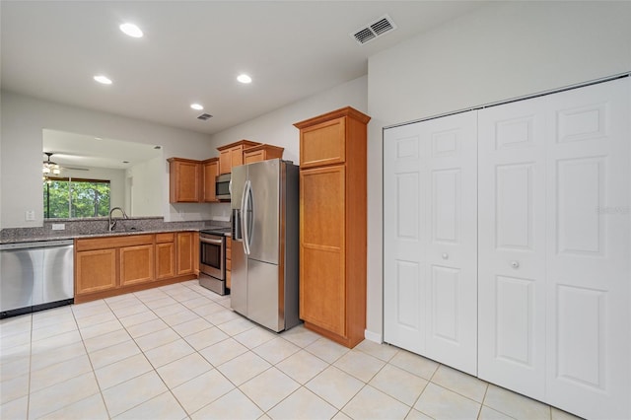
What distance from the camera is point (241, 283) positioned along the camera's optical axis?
331 cm

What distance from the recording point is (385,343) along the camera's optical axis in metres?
2.65

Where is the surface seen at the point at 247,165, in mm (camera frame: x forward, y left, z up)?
(3207, 818, 544)

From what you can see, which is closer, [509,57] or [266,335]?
[509,57]

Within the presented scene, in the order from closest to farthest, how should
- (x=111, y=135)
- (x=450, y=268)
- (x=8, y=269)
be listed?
1. (x=450, y=268)
2. (x=8, y=269)
3. (x=111, y=135)

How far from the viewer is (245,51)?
2.73m

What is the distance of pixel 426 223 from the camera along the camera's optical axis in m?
2.37

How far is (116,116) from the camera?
4551 mm

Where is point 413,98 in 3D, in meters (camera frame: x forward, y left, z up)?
(2.45, -0.91, 1.04)

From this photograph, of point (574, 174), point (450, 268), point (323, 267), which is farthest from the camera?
point (323, 267)

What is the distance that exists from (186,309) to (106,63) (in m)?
3.07

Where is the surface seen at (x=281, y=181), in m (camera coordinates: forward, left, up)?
(2.85, 0.37, 0.30)

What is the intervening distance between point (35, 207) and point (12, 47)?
2.22m

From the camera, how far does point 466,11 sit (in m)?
2.14

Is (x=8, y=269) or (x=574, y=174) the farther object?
(x=8, y=269)

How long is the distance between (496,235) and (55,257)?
5.13 m

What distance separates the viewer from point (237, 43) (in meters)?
2.60

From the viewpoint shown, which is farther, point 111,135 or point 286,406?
point 111,135

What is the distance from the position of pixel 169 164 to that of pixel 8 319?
10.2 feet

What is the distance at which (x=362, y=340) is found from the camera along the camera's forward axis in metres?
2.73

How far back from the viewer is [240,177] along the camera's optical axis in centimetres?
332

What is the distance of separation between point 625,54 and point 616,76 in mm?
124

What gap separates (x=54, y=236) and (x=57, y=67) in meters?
2.32
